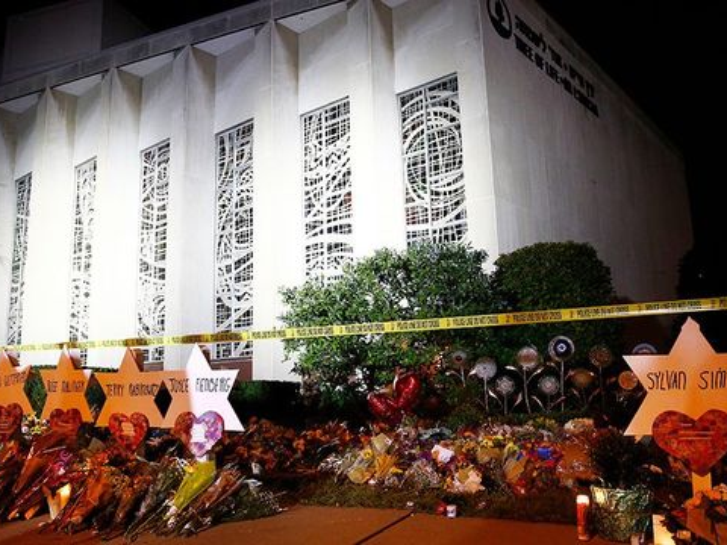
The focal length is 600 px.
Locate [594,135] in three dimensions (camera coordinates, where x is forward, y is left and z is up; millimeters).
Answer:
(18196, -7050, 4180)

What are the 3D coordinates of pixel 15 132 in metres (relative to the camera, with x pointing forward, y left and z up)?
(21.10, 12.20, 4.92)

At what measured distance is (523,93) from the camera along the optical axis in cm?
1392

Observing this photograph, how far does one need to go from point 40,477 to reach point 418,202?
893cm

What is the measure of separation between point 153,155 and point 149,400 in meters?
13.0

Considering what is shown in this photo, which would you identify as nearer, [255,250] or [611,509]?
[611,509]

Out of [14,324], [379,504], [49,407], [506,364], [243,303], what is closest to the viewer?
[379,504]

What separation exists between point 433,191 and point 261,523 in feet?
29.1

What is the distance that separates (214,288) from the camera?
15530 millimetres

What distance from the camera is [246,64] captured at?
15947mm

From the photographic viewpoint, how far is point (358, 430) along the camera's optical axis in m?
8.13

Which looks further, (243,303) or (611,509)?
(243,303)

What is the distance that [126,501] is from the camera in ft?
16.7

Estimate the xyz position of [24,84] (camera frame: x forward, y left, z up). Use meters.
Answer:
(19.46, 10.96, 6.11)

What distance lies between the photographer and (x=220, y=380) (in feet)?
18.1

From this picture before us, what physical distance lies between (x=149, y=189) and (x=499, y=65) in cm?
1030

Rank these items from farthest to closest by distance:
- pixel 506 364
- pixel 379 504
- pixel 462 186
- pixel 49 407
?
pixel 462 186
pixel 506 364
pixel 49 407
pixel 379 504

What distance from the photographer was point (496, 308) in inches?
390

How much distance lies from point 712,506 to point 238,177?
45.5 feet

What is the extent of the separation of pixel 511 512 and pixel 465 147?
8752mm

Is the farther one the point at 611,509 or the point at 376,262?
the point at 376,262

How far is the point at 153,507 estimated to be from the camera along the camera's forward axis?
5.08 meters

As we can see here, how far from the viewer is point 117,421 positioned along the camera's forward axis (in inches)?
237
